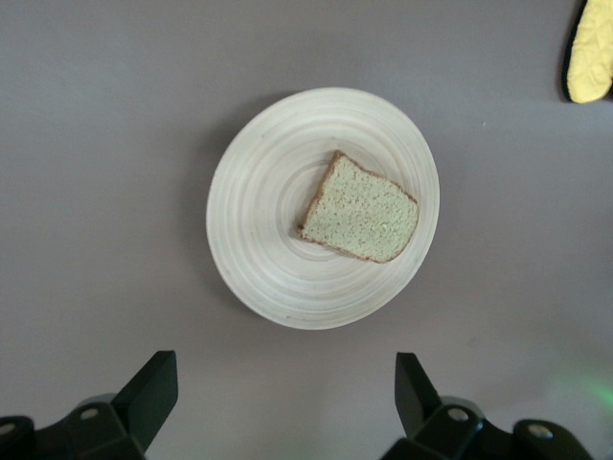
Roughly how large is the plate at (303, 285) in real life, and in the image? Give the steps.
True size ≈ 30.1 cm
Edges: (323, 88), (323, 328)
Apparent size = 328 - 88 = 240 px
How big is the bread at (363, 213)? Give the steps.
True size ≈ 10.7 cm
Edges: (344, 252), (382, 176)
Apparent size = √((382 - 344)² + (252 - 176)²) = 85 px
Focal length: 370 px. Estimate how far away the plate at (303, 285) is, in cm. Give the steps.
Depth = focal length × true size / apparent size = 370 × 30.1 / 240 = 46.4 cm
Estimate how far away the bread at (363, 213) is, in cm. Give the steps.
Depth = focal length × true size / apparent size = 370 × 10.7 / 85 = 46.6 cm
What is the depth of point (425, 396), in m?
0.116
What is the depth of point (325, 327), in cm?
49.8
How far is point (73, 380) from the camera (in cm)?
44.9
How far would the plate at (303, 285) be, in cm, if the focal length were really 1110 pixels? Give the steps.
Depth = focal length × true size / apparent size = 1110 × 30.1 / 240 = 139.2 cm
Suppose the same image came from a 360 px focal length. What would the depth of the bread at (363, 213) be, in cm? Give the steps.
Depth = focal length × true size / apparent size = 360 × 10.7 / 85 = 45.3 cm
